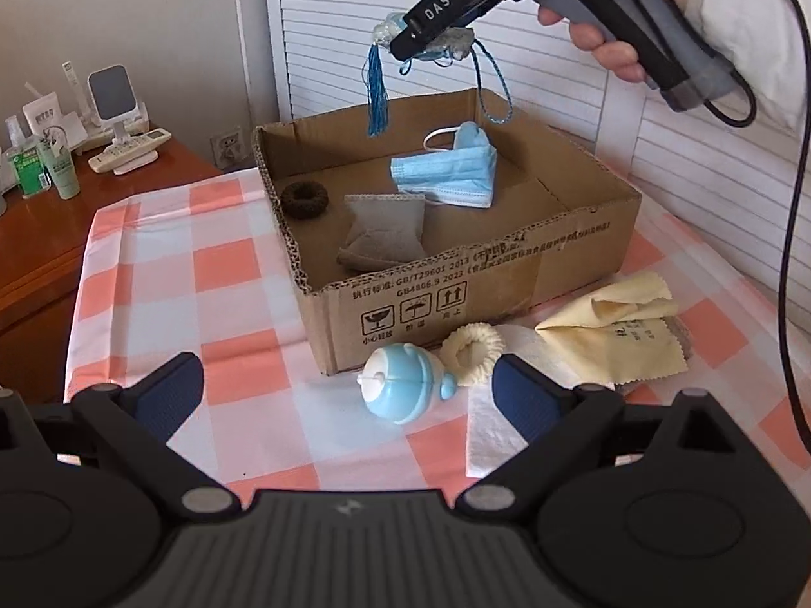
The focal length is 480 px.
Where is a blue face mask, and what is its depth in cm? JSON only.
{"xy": [451, 177], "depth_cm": 38.1}
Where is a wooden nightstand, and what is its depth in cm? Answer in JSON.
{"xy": [8, 275], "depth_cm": 47.7}
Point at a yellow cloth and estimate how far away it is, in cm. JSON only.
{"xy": [612, 334], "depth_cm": 28.0}
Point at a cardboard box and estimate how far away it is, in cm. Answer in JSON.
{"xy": [555, 229], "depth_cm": 27.8}
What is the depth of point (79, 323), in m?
0.34
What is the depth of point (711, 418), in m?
0.06
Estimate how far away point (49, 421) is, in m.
0.08
